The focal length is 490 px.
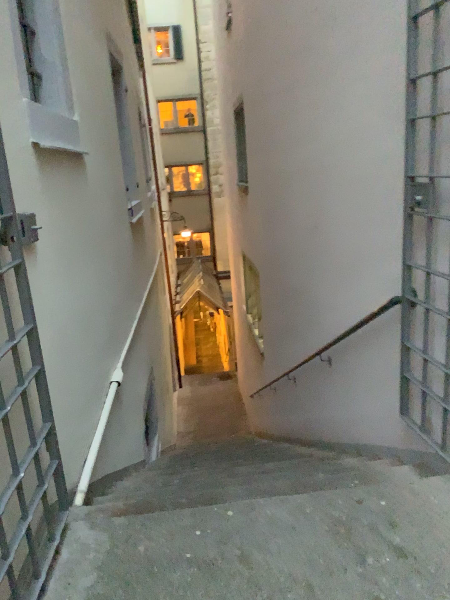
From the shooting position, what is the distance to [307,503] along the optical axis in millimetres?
1854

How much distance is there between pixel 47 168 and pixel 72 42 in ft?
4.81

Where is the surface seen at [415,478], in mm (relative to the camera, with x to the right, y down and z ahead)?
(770, 745, 1983)

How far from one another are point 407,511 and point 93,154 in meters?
2.91

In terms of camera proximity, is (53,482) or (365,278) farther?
(365,278)

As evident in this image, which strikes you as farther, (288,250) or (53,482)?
(288,250)

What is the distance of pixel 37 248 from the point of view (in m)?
2.05

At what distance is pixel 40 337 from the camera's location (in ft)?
6.56

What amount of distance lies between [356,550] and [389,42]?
2.10 m

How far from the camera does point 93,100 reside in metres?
3.66

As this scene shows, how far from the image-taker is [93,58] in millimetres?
3787

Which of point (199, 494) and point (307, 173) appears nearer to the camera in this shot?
point (199, 494)

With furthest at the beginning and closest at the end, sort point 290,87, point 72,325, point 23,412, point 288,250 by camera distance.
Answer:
point 288,250, point 290,87, point 72,325, point 23,412

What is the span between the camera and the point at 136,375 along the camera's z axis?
4391 mm

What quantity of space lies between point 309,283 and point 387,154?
6.22 feet

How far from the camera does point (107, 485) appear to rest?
9.01 feet

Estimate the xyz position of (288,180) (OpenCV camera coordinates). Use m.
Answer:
(0.58, -1.01, 4.40)

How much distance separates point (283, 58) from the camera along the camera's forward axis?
4.12 m

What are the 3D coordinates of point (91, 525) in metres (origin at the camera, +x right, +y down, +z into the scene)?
(-0.49, 0.86, 1.83)

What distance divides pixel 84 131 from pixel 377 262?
6.87 ft

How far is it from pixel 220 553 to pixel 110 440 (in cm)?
222

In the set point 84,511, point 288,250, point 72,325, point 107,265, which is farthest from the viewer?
point 288,250

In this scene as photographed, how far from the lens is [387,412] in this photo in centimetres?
276
